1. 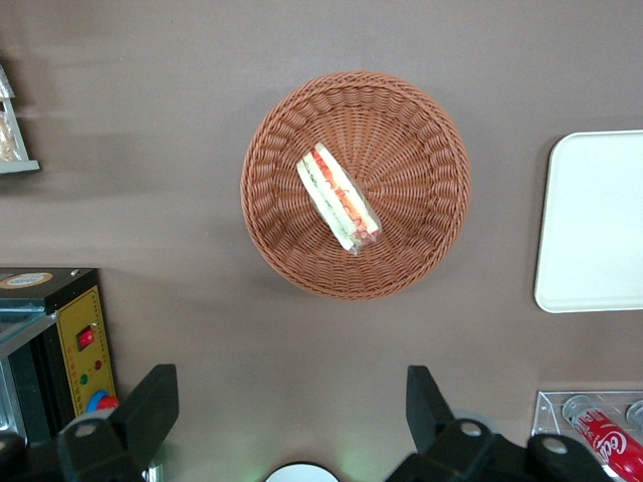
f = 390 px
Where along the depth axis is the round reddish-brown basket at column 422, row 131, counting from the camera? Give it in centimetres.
50
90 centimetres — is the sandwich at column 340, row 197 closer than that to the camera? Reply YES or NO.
YES
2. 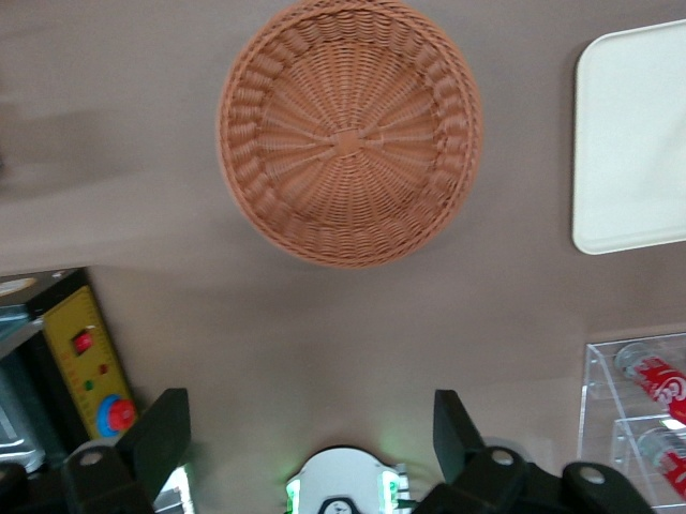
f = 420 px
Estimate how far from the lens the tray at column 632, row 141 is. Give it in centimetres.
51
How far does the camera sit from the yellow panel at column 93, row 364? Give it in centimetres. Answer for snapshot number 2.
56
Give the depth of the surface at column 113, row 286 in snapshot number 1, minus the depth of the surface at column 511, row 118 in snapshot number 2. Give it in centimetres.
9
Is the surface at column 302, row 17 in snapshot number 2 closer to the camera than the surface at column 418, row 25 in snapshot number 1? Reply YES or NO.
YES
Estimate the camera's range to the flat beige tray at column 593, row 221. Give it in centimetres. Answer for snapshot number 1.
56
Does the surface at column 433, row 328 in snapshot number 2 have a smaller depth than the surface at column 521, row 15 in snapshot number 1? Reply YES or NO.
NO
